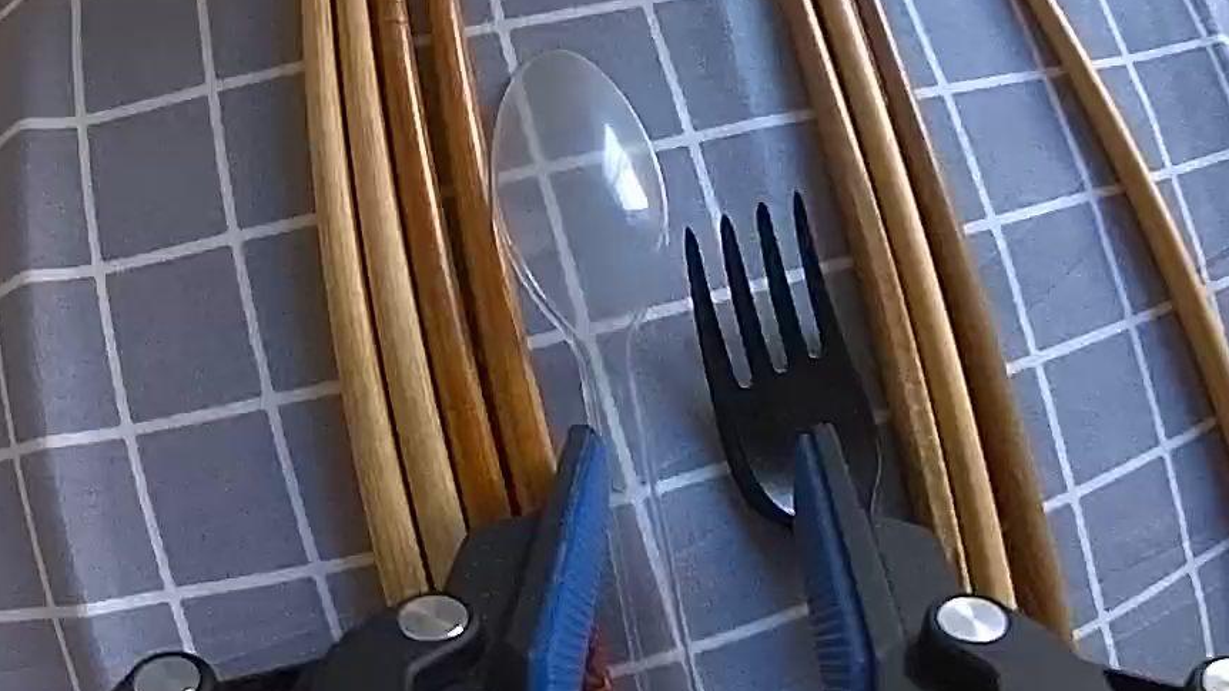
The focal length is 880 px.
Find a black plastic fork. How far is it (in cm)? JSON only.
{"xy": [763, 416], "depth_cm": 13.9}
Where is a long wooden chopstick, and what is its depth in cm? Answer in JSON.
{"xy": [1032, 552], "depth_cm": 14.3}
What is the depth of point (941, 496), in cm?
14.0
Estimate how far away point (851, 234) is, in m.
0.150
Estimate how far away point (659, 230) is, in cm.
14.4
